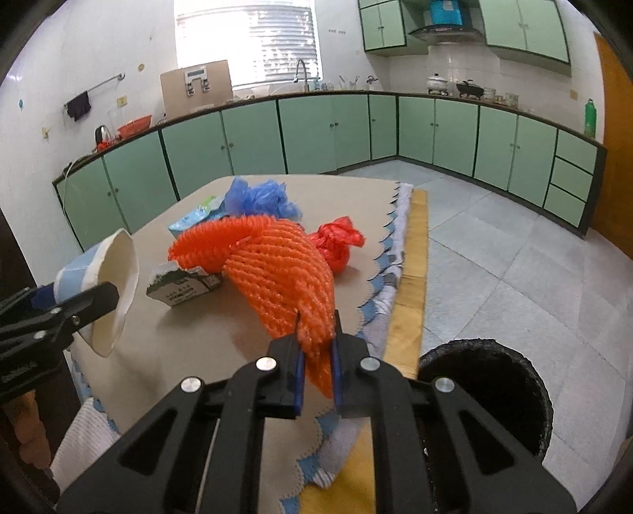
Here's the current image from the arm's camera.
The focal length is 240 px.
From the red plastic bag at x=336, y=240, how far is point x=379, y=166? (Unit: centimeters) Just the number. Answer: 225.3
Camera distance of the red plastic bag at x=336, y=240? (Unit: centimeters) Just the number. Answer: 24.5
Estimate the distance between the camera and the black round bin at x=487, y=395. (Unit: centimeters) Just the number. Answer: 36.0
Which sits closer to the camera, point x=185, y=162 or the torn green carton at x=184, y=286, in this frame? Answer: torn green carton at x=184, y=286
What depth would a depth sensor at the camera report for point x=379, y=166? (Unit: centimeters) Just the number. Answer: 223.0
